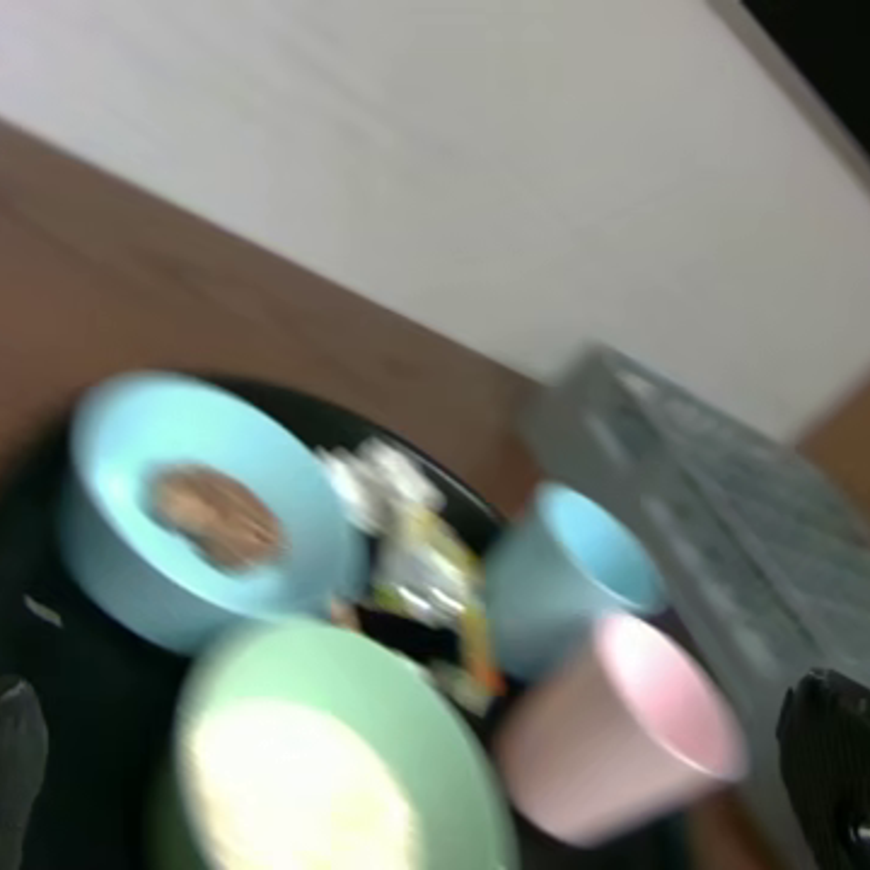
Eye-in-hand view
> Determine the left-right offset of the light-blue small bowl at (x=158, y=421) from the fingertips. Tell me briefly.
It's 0.112m left.
> From the camera, how far is the light-blue small bowl? Tell me briefly.
I'd estimate 0.344m.
